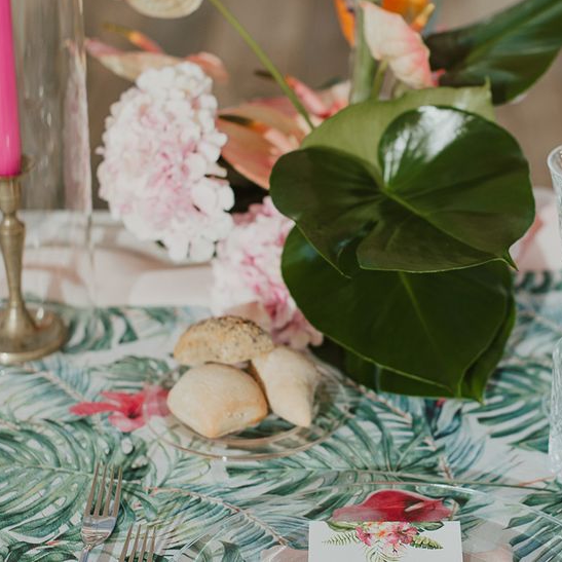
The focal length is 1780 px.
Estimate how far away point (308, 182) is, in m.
1.31
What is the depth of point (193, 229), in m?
1.33
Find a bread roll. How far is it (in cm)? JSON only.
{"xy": [217, 400], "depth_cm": 123.5}
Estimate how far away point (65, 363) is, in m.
1.35
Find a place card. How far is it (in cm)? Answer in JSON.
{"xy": [384, 541], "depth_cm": 113.5}
